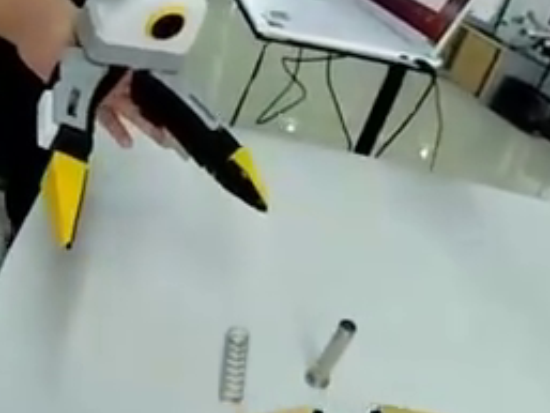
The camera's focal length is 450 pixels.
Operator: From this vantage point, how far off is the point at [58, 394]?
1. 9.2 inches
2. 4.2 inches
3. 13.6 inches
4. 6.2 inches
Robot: 1
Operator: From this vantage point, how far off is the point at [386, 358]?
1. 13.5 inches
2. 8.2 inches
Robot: 1
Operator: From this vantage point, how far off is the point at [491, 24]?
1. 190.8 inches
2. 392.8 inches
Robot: 1
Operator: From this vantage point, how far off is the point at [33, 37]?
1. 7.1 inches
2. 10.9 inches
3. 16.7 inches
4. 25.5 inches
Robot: 2
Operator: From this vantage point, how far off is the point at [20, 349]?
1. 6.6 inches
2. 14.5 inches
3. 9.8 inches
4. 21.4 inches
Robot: 3
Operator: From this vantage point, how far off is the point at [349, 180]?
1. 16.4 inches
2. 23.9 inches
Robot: 2
